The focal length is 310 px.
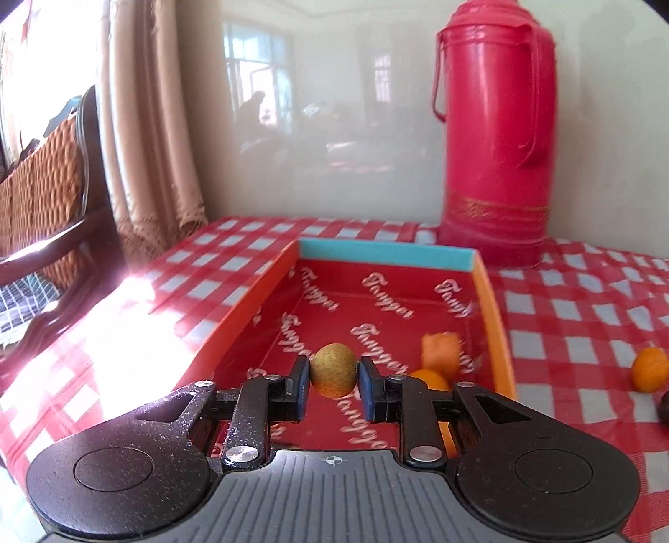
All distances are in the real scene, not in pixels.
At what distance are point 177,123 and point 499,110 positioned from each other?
1.722 ft

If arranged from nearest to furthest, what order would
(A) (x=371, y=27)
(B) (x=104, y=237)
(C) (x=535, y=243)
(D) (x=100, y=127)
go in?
1. (C) (x=535, y=243)
2. (A) (x=371, y=27)
3. (D) (x=100, y=127)
4. (B) (x=104, y=237)

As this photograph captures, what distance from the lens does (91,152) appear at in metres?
0.494

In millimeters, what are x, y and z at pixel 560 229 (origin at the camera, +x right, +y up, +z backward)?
(366, 95, -403)

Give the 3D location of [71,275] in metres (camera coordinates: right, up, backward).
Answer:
(-0.649, 0.033, -0.570)

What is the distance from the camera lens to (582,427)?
0.145 m

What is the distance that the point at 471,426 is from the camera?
72 millimetres

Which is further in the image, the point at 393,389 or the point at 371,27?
the point at 371,27

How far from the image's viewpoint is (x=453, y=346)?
19.1 centimetres

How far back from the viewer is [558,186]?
0.374m

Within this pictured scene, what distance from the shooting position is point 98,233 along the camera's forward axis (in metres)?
0.540

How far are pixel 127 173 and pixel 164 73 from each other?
200 mm

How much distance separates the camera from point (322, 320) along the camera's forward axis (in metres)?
0.271

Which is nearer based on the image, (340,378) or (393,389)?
(393,389)

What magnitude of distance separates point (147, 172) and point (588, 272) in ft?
2.381

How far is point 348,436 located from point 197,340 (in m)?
0.162

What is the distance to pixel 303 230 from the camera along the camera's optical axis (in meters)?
0.460

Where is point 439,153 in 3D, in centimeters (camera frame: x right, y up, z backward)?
(15.8, 20.4, -42.2)

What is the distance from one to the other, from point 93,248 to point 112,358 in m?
0.472

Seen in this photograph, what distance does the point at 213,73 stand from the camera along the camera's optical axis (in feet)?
1.511

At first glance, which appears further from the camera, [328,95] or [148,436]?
[328,95]

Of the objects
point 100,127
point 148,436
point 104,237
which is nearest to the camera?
point 148,436
